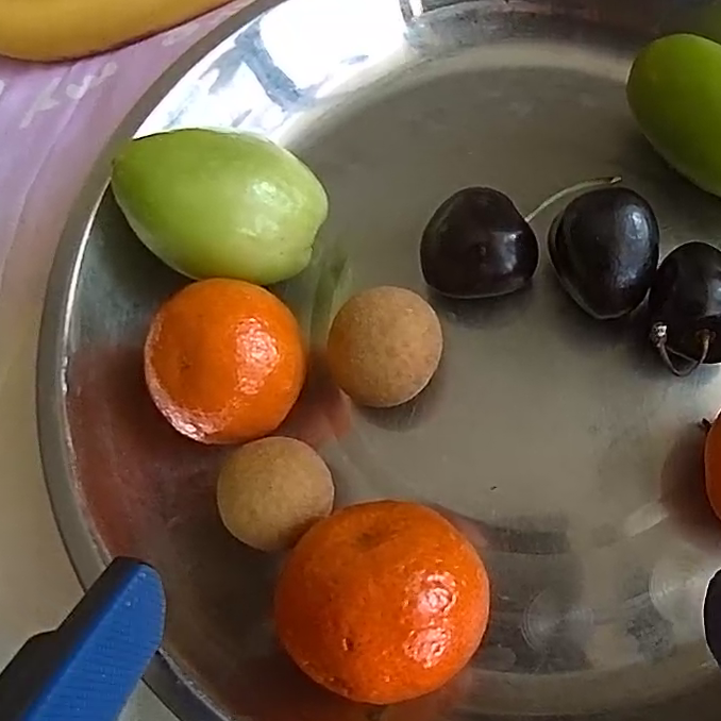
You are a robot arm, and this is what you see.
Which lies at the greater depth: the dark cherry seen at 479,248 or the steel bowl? the steel bowl
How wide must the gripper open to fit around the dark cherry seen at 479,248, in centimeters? roughly 2.9 centimeters
